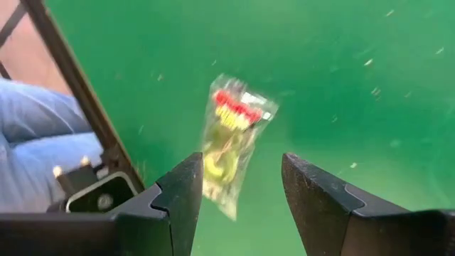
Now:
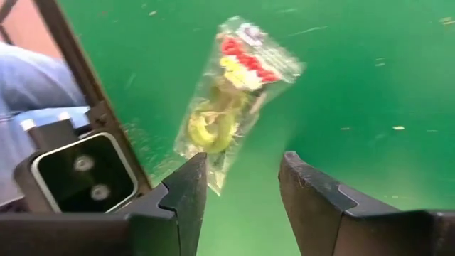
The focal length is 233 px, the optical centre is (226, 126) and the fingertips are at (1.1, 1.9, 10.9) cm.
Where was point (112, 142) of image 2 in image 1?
[126, 180]
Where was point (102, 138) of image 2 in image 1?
[118, 178]
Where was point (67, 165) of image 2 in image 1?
[91, 204]
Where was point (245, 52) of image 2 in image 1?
[233, 101]
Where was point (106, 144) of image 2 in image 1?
[122, 182]
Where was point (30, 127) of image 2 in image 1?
[59, 174]
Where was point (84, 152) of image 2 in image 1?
[104, 191]
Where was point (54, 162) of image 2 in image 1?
[82, 203]
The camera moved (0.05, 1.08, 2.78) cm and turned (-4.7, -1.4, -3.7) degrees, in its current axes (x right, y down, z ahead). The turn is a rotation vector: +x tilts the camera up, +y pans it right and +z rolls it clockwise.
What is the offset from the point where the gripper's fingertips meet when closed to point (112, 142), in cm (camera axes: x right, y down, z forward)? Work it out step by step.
Same point in image 1: (126, 180)
Lens distortion: small
With the camera's turn undone = (126, 180) rotated by (4.7, 1.4, 3.7) degrees = (131, 154)
Disparity in x = 131 − 112 = 19 px
Pixels from centre = 131 − 226 = -95 px
Depth = (focal length × move right − pixels from centre × move ahead) ÷ disparity = (233 × 0.05 − (-95) × 2.78) ÷ 19 = (11.65 − (-264.1)) ÷ 19 = 275.75 ÷ 19 = 14.5 cm
Right of the camera = (x − centre x) × depth ÷ focal length = (112 − 226) × 14.5 ÷ 233 = -7.1 cm
Down from the camera = (y − centre y) × depth ÷ focal length = (142 − 126) × 14.5 ÷ 233 = 1.0 cm
From the fingertips = (right, down, depth) − fingertips = (-7.1, 1.0, 14.5) − (1.1, 1.9, 10.9) = (-8.2, -0.9, 3.6) cm
Is that point where the fingertips would close? no
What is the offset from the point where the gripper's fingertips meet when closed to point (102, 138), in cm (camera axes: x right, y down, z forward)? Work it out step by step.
Same point in image 1: (118, 178)
Lens distortion: small
With the camera's turn undone = (118, 178) rotated by (4.7, 1.4, 3.7) degrees = (124, 151)
Disparity in x = 124 − 102 = 22 px
Pixels from centre = 124 − 226 = -102 px
Depth = (focal length × move right − pixels from centre × move ahead) ÷ disparity = (233 × 0.05 − (-102) × 2.78) ÷ 22 = (11.65 − (-283.56)) ÷ 22 = 295.21 ÷ 22 = 13.4 cm
Right of the camera = (x − centre x) × depth ÷ focal length = (102 − 226) × 13.4 ÷ 233 = -7.1 cm
Down from the camera = (y − centre y) × depth ÷ focal length = (138 − 126) × 13.4 ÷ 233 = 0.7 cm
From the fingertips = (right, down, depth) − fingertips = (-7.1, 0.7, 13.4) − (1.1, 1.9, 10.9) = (-8.2, -1.2, 2.5) cm
Is that point where the fingertips would close? no
